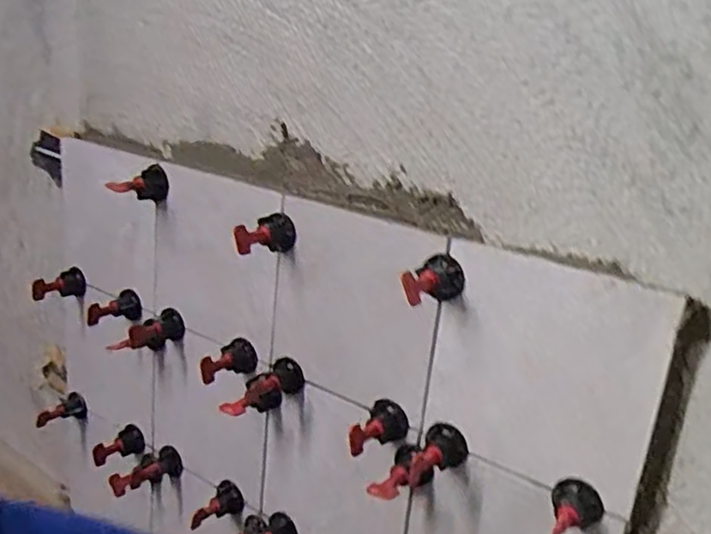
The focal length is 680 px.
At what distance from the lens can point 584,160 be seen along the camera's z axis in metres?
0.417

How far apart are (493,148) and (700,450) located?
8.85 inches

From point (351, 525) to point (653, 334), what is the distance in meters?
0.302

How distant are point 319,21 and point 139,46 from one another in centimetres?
22.5

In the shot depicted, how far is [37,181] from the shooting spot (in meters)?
0.755

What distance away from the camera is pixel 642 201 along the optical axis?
0.403 meters

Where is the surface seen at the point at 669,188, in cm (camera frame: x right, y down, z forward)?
(18.1, -4.5, 39.3)

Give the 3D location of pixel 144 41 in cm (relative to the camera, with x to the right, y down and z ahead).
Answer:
(-19.8, -21.1, 63.9)

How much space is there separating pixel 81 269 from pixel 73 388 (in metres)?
0.165

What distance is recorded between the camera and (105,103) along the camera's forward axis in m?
0.706

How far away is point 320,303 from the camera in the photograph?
0.540 meters

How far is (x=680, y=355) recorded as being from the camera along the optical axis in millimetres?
407

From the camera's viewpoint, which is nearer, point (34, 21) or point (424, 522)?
point (424, 522)

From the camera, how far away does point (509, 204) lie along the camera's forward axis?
1.481 feet

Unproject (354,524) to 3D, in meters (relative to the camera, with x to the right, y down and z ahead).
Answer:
(-0.001, 0.214, 0.566)

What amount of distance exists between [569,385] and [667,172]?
144mm

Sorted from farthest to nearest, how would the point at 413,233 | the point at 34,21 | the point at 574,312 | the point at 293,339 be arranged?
1. the point at 34,21
2. the point at 293,339
3. the point at 413,233
4. the point at 574,312

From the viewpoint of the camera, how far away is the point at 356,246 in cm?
51.0

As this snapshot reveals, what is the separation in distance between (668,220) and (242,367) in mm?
355

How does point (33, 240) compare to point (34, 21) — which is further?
point (33, 240)

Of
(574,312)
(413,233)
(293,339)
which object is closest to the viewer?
(574,312)

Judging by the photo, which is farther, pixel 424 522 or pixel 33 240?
pixel 33 240

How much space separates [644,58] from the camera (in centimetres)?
38.7
